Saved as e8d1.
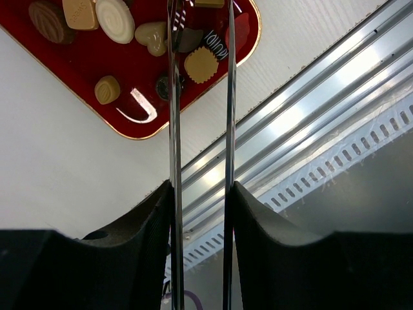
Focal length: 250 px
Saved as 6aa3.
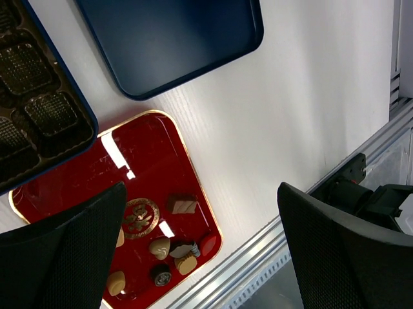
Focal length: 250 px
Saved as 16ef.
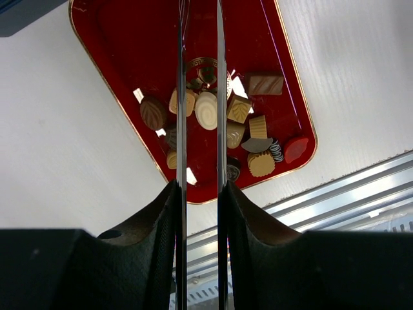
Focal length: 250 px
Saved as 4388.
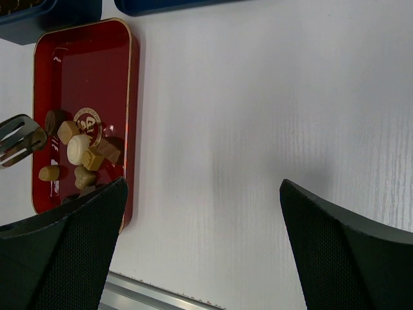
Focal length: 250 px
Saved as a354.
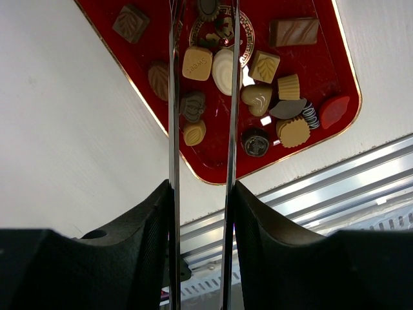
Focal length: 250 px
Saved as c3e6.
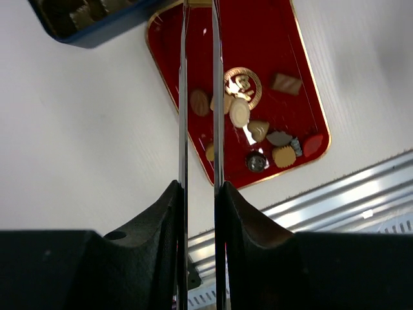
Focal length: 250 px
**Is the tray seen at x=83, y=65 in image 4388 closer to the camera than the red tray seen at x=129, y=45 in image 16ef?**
No

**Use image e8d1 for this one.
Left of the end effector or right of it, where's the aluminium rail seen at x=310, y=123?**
Right

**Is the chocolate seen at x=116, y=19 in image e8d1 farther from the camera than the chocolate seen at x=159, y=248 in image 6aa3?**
No

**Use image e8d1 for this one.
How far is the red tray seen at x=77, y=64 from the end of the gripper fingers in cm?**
Approximately 17.6 cm

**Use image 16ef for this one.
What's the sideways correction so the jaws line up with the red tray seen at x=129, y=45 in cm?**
Left: 6.9 cm

